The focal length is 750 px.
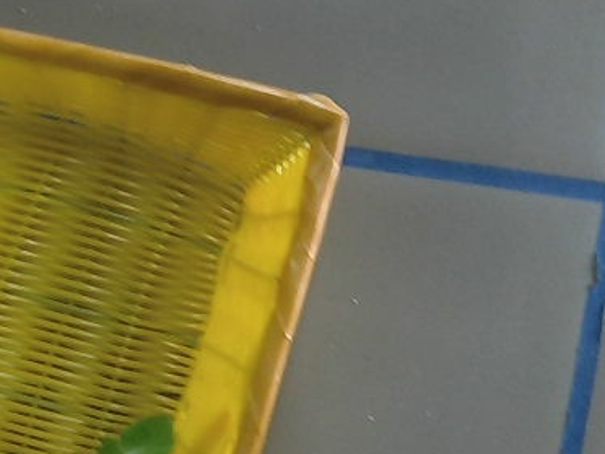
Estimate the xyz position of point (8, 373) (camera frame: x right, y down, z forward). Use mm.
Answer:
(-143, 71, 359)

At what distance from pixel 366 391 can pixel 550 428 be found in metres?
0.089

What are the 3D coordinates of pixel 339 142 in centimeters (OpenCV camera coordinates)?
(1.5, -3.4, 30.5)

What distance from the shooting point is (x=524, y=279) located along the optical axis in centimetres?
36.9

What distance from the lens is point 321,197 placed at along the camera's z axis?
1.000 ft

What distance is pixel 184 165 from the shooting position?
35.8 cm

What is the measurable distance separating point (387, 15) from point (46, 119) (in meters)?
0.173

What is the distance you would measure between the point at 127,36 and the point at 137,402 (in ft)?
0.591

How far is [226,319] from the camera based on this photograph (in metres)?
0.347

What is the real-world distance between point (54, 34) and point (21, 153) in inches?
2.44

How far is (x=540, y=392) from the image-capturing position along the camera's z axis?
369 mm

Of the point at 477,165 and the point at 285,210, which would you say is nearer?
the point at 285,210

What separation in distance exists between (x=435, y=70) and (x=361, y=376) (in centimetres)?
15.3

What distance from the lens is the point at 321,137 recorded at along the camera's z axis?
0.307 meters

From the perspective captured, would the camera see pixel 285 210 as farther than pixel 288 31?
No

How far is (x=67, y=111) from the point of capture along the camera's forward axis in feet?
1.151

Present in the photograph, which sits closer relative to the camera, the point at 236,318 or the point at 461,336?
the point at 236,318

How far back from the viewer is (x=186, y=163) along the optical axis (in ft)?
1.174

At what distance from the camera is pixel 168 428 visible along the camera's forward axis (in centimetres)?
35.6

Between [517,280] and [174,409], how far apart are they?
0.177 metres

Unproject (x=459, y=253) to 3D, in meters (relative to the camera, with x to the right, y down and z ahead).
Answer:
(0.076, 0.013, 0.368)
